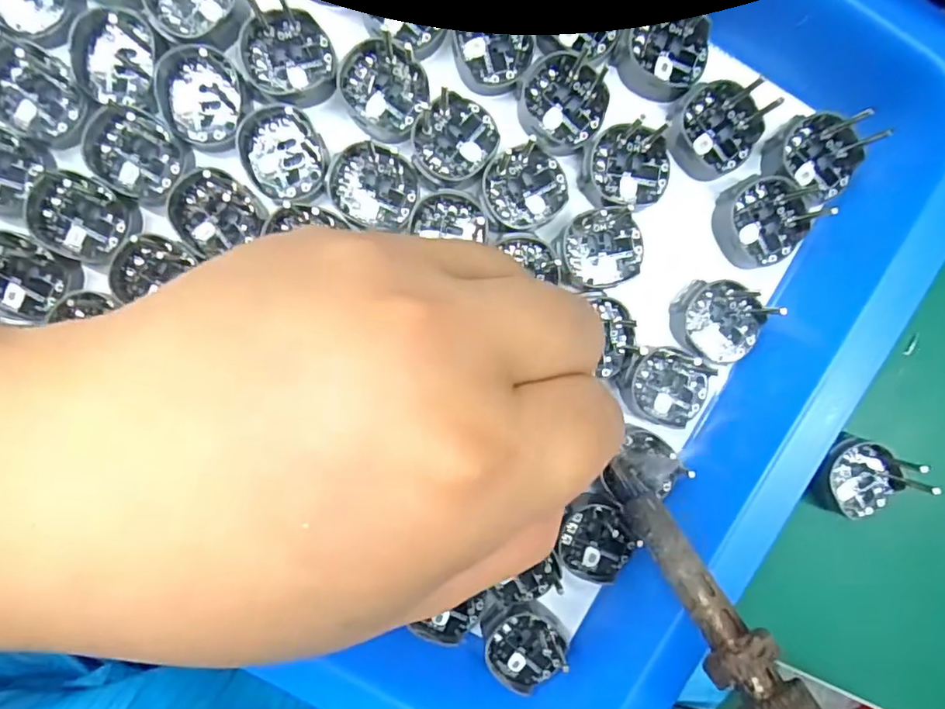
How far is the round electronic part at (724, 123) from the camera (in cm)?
18.7
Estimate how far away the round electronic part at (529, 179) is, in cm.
18.5
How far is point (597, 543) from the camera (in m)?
0.193
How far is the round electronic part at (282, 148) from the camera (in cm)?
18.0
